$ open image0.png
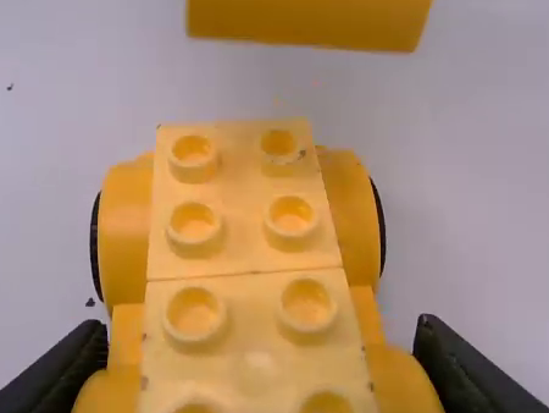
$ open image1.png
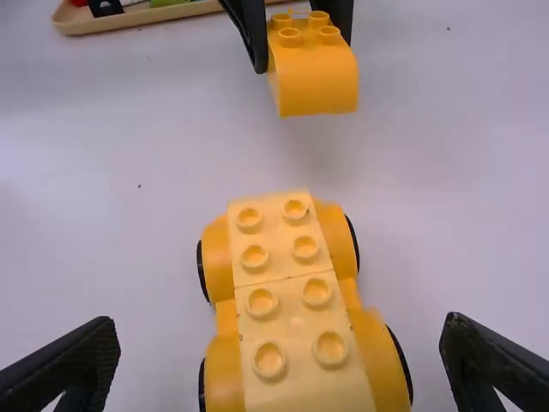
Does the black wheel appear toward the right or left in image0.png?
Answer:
left
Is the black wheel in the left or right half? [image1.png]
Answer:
right
